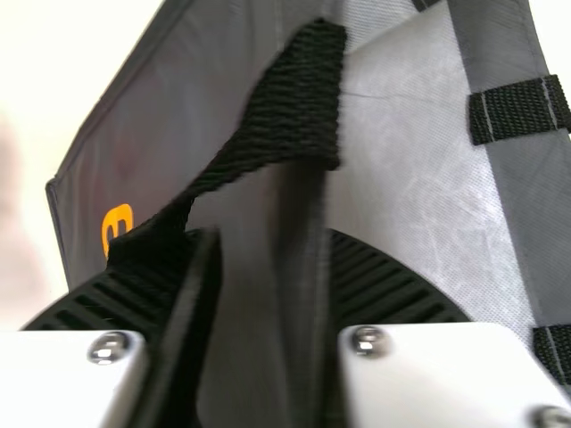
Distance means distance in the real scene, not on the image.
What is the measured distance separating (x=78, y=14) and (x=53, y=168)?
206mm

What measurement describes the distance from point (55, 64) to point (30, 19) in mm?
62

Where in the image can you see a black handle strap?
[299, 98]

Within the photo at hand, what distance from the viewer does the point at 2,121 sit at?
0.383m

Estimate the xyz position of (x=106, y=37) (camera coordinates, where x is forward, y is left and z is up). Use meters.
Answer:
(0.446, 0.231, 0.226)

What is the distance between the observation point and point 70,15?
43.6cm

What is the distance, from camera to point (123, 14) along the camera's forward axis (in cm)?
46.0

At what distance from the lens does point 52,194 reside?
38.4cm

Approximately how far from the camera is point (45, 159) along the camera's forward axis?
39.2 cm

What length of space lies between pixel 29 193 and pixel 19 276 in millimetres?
90

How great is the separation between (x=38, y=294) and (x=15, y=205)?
0.324ft

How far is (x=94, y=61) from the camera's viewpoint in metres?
0.435

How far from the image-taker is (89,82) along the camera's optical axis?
1.405 feet

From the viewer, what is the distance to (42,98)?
15.97 inches

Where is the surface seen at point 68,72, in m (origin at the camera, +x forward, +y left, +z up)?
(0.422, 0.265, 0.171)
